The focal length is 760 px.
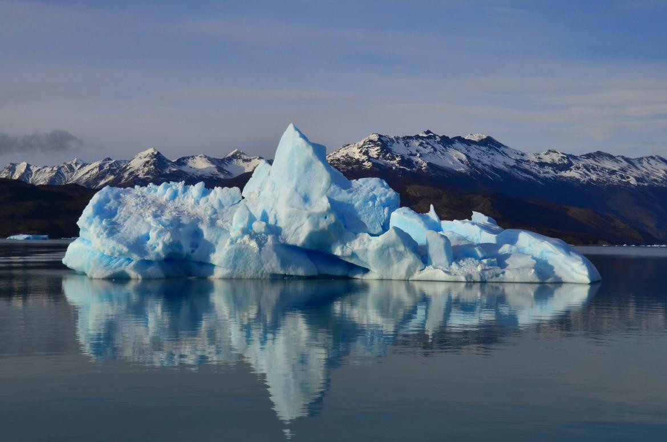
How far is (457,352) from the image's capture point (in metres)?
15.9

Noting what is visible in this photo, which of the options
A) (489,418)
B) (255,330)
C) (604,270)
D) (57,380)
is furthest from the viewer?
(604,270)

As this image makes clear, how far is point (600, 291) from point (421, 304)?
36.4ft

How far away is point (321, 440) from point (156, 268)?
26000mm

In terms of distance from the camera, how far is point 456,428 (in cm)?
1026

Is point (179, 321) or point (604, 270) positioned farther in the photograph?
point (604, 270)

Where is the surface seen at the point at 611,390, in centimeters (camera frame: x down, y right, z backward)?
(280, 458, -1248)

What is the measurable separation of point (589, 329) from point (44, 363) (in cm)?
1328

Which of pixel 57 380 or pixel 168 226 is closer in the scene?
pixel 57 380

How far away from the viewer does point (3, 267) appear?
148 ft

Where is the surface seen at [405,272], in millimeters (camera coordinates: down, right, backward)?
(2322, 3264, -34312)

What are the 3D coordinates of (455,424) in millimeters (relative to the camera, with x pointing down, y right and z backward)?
(2798, 1673, -10422)

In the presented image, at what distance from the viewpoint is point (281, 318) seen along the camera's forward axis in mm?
21125

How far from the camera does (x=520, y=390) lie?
12477 mm

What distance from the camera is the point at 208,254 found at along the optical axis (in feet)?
111

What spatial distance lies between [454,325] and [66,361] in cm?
995

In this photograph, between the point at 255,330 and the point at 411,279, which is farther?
the point at 411,279

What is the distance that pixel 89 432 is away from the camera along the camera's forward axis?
993cm

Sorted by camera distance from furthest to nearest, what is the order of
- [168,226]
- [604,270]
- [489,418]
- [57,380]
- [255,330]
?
[604,270] → [168,226] → [255,330] → [57,380] → [489,418]

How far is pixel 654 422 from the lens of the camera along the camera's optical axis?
416 inches

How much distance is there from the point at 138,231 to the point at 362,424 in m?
24.2

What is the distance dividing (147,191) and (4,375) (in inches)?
936

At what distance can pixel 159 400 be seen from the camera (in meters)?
11.6
